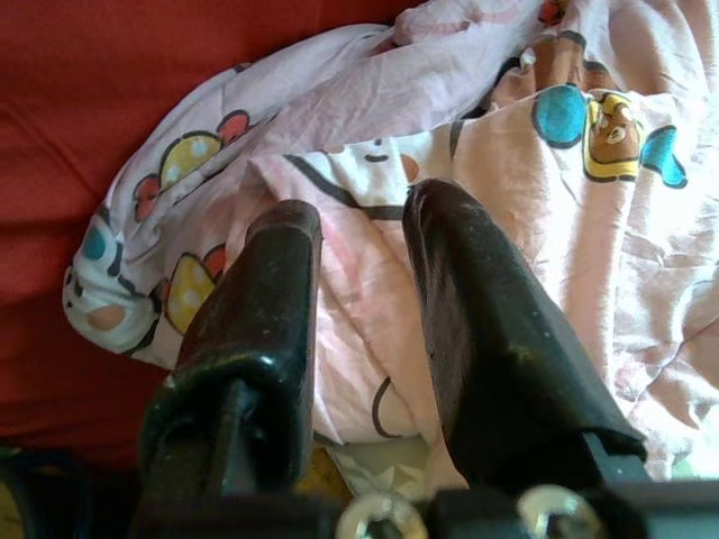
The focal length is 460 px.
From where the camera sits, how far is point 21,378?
0.457 m

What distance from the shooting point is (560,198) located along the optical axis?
284mm

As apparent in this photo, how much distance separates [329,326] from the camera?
31.2cm

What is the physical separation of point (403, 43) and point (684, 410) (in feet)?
1.174

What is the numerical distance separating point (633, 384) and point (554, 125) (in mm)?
172

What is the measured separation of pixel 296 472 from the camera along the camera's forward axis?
79 millimetres

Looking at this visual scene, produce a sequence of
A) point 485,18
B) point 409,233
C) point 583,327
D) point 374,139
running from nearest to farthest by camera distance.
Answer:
point 409,233, point 583,327, point 374,139, point 485,18

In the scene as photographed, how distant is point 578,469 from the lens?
0.067 metres

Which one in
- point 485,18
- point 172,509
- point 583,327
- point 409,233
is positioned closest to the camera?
point 172,509

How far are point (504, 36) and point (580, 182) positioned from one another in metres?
0.215

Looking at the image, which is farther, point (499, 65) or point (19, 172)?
point (499, 65)

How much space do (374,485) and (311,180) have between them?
24.2cm

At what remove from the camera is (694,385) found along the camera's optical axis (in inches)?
11.18

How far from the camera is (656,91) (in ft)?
1.285

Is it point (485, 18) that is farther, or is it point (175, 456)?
point (485, 18)

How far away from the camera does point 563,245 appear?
11.07 inches

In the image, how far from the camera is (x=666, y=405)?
0.282 m

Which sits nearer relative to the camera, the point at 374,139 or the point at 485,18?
the point at 374,139

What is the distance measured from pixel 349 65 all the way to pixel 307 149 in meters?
0.110

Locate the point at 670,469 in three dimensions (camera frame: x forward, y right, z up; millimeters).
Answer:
(274, 195, -127)

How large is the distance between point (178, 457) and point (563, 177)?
0.932 feet

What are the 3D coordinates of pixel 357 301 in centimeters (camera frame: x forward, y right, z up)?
(31.1, 0.2, -2.5)

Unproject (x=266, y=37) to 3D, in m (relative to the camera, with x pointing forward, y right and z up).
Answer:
(0.398, -0.078, 0.203)
